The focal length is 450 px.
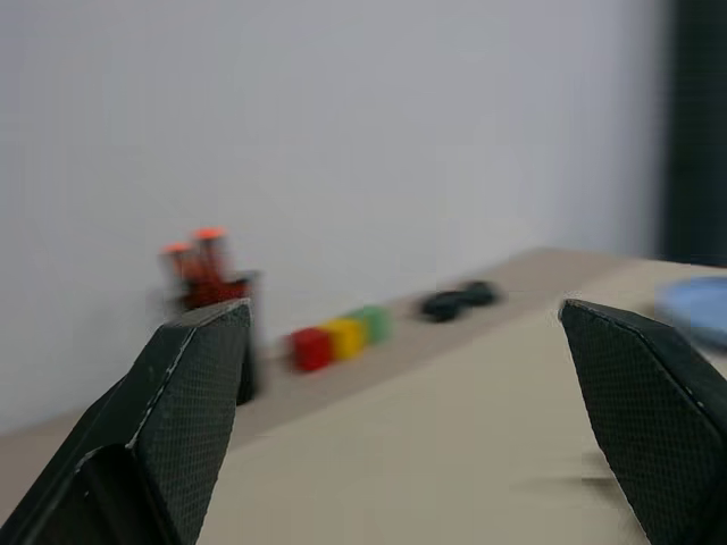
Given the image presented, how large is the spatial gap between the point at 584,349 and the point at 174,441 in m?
0.08

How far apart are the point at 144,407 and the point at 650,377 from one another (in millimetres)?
76

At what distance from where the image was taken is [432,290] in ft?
2.57

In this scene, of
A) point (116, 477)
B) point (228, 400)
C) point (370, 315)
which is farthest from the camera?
point (370, 315)

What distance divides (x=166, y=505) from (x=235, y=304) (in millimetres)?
44

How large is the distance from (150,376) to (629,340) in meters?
0.08

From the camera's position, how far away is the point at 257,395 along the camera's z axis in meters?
0.49

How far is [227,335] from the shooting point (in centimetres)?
8.9

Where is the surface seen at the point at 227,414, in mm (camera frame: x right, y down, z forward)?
(-26, 27, 87)

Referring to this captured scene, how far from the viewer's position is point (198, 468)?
73 millimetres

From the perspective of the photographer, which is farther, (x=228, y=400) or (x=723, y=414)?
(x=228, y=400)

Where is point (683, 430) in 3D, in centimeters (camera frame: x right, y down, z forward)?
(4.6, 2.3, 6.4)

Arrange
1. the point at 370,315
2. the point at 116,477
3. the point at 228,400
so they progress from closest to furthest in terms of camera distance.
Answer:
the point at 116,477 < the point at 228,400 < the point at 370,315

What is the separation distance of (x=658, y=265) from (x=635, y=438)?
2.671ft

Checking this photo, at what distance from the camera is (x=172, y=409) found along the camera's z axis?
0.07 meters

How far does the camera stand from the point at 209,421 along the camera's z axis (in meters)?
0.08

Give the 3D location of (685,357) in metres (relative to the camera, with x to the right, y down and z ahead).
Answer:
(0.051, 0.013, 0.070)

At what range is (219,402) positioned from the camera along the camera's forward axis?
0.08 meters

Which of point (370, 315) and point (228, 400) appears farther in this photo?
point (370, 315)

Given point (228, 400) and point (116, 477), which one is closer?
point (116, 477)

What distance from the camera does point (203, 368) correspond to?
3.01 inches

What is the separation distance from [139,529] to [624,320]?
8.6 centimetres

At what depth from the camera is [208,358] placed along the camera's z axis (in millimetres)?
79
